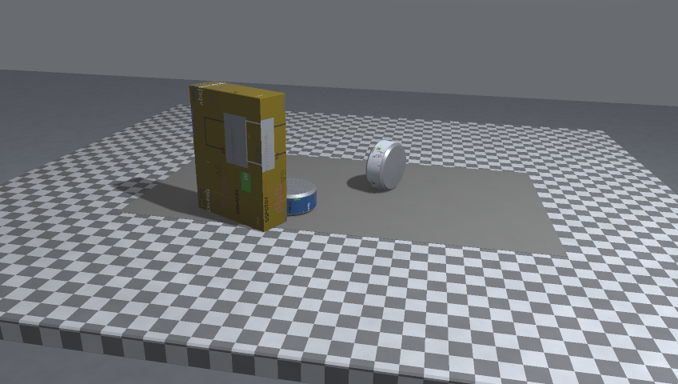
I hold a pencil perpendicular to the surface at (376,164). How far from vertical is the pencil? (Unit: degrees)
73°
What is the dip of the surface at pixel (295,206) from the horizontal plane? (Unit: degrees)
90°
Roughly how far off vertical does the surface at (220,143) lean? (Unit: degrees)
0°
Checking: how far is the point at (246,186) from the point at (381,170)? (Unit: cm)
24.4 cm
